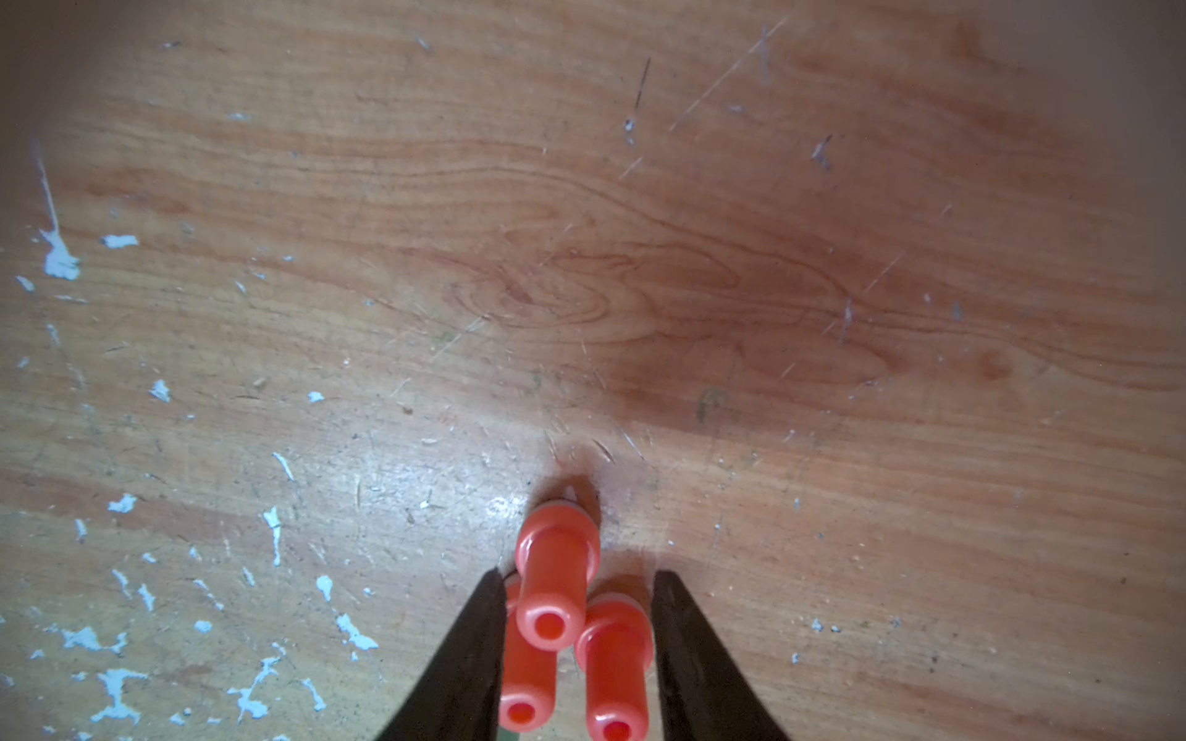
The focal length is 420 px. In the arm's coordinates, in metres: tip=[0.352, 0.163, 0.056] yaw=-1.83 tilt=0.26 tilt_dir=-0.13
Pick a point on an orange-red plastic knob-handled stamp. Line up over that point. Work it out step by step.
Orange-red plastic knob-handled stamp: pixel (558, 554)
Where the gripper would land: (587, 511)
Offset right in the image ≈ -0.007 m
Offset up in the image ≈ -0.004 m
Image right, in the arm's axes = (cos(yaw), sin(yaw)) = (cos(-1.83), sin(-1.83)) = (-0.256, -0.967)
Image up, in the arm's axes = (-sin(yaw), cos(yaw)) = (0.967, -0.256)
Move = offset right × image right + offset up × image up = -0.007 × (-0.256, -0.967) + (-0.004) × (0.967, -0.256) = (-0.002, 0.008) m
Goal = tip + move = (0.352, 0.163) + (-0.002, 0.008) = (0.350, 0.171) m
Length of the move = √((-0.002)² + 0.008²) = 0.008 m
Already lined up (within 0.02 m)? 0.008 < 0.02, so yes
